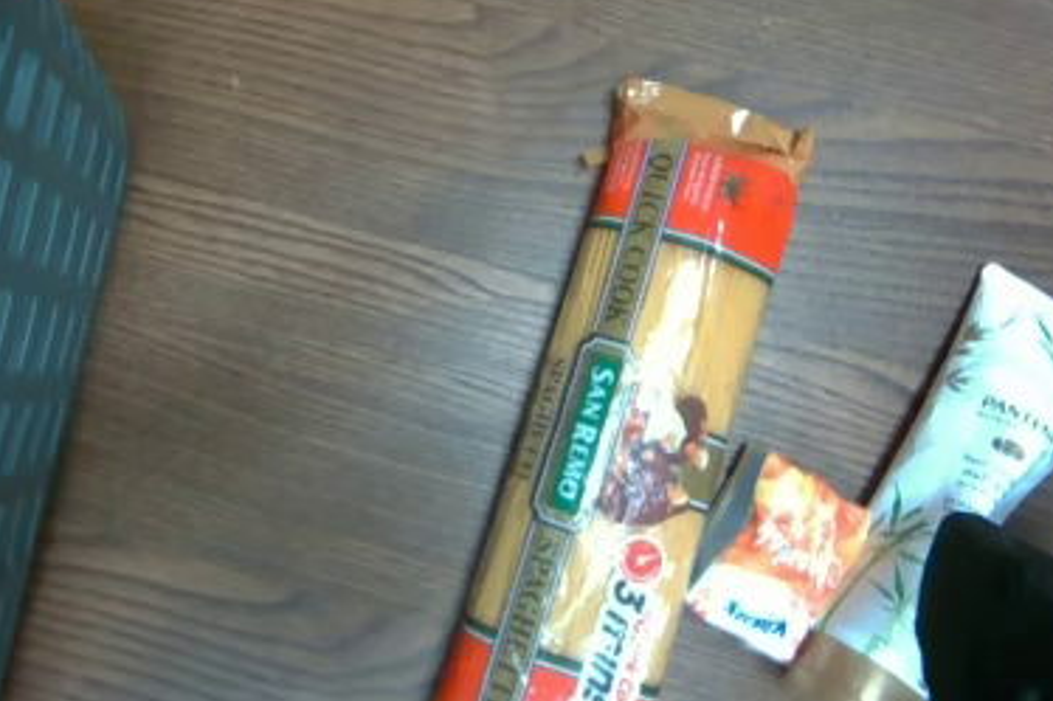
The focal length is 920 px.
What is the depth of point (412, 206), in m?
0.428
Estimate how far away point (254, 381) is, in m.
0.414
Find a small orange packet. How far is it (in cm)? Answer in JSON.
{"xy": [786, 533], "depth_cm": 37.2}
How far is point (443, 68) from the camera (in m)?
0.440
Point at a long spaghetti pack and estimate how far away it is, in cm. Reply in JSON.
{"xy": [618, 468], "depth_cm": 37.2}
